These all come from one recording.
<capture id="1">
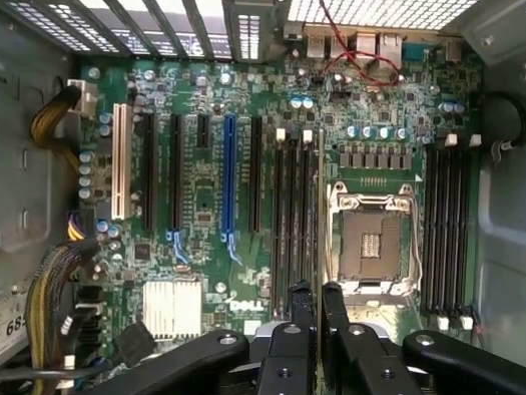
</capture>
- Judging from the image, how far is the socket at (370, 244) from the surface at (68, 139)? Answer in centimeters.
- Around 24.8 cm
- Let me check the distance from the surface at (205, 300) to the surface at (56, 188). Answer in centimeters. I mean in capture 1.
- Around 13.9 cm
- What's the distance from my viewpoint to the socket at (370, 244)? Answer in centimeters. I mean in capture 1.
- Around 31.9 cm
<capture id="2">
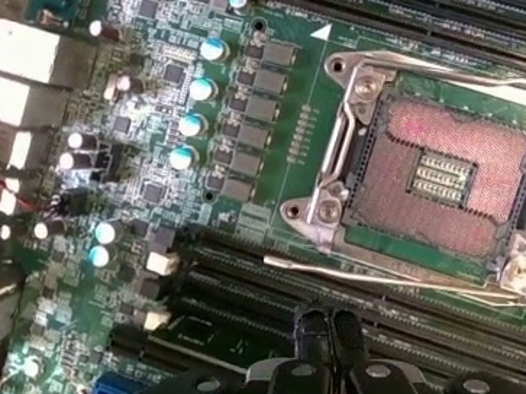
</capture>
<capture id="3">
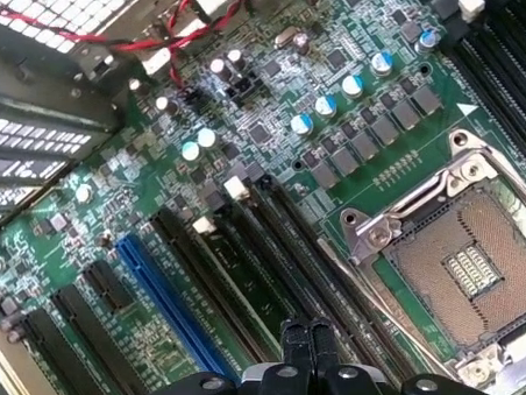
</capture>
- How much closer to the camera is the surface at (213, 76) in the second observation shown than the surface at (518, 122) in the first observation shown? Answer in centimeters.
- 5.9 cm
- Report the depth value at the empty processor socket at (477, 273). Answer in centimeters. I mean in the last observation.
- Around 18.9 cm
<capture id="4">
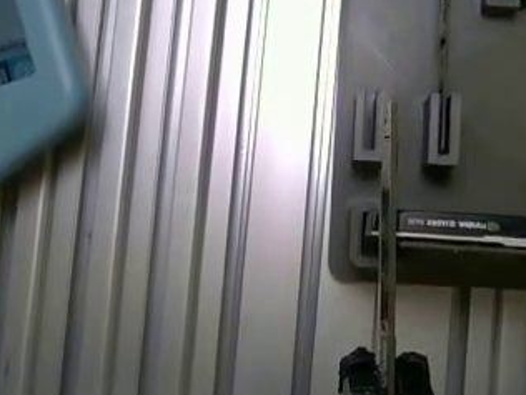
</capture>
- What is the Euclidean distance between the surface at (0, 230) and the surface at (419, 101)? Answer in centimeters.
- Around 22.6 cm
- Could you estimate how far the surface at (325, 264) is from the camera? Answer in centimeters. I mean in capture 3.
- Around 19.4 cm
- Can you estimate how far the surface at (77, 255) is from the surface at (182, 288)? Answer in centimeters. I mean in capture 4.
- Around 5.7 cm
